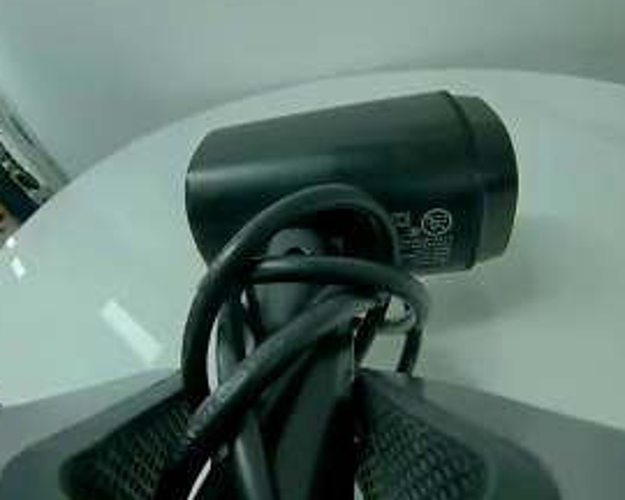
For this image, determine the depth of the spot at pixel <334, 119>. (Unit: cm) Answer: It's about 12.4 centimeters away.
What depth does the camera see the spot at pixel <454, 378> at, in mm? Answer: The camera is 143 millimeters from the spot at pixel <454, 378>.
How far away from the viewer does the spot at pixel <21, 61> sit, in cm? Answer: 120.7 centimeters.
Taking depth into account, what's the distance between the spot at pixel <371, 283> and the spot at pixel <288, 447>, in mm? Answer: That's roughly 51 millimeters.
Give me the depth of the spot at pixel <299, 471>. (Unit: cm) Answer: 8.7 centimeters from the camera.
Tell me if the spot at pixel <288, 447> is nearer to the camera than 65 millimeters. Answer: no
